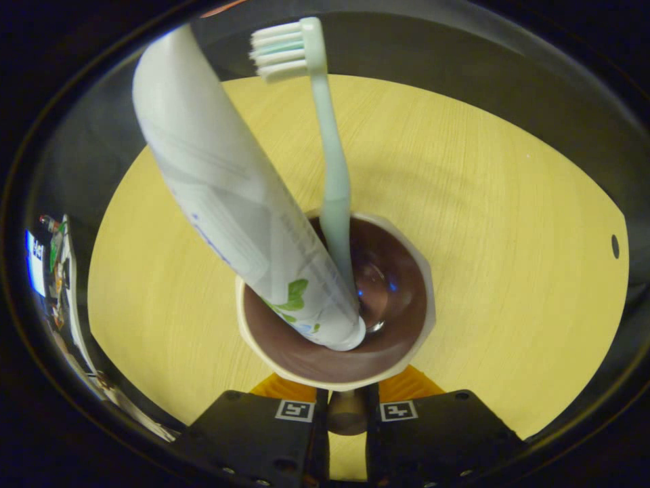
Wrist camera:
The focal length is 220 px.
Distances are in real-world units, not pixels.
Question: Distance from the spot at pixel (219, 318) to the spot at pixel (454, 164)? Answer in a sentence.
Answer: The distance separating the spot at pixel (454, 164) and the spot at pixel (219, 318) is roughly 0.323 meters.

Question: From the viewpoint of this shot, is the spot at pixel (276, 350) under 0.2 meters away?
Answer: yes

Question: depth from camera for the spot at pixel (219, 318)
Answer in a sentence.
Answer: In camera coordinates, the spot at pixel (219, 318) has a depth of 0.194 meters.

